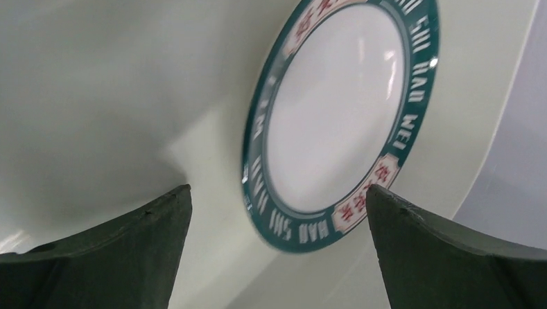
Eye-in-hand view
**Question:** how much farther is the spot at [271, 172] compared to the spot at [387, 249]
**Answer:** Around 8.1cm.

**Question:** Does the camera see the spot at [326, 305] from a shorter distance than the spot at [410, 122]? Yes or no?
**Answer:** Yes.

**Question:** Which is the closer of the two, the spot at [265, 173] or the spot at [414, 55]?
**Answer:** The spot at [265, 173].

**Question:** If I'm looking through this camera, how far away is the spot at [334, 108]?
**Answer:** Around 21.4cm.

